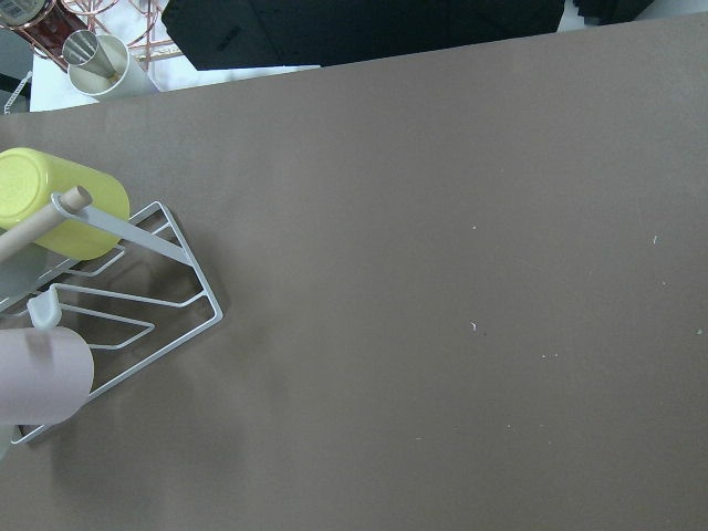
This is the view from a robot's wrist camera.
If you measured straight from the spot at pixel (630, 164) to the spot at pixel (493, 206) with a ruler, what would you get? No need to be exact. 12 cm
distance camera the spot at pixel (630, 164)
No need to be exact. 44 cm
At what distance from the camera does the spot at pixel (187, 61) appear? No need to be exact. 64 cm
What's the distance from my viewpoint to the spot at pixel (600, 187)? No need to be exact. 44 cm
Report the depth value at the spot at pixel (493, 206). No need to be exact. 45 cm
